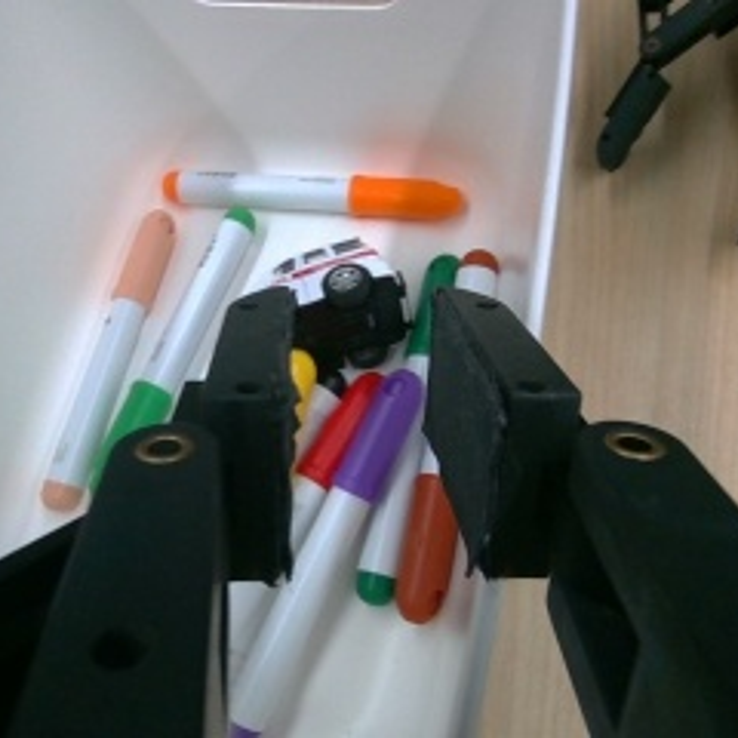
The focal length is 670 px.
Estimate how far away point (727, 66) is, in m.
0.299
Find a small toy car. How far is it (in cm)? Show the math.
Position in the image: (352, 302)
Endpoints: (325, 247), (371, 368)
Apparent size = √((371 − 325)² + (368 − 247)²) = 129 px
Actual size ≈ 4.7 cm
Distance from the camera = focal length × actual size / apparent size = 670 × 4.7 / 129 = 24.4 cm
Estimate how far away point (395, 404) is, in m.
0.228
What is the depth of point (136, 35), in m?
0.256
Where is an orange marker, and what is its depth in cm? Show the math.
Position in the image: (358, 195)
Endpoints: (164, 184), (461, 202)
Apparent size = √((461 − 164)² + (202 − 184)²) = 298 px
Actual size ≈ 13.2 cm
Distance from the camera = focal length × actual size / apparent size = 670 × 13.2 / 298 = 29.7 cm
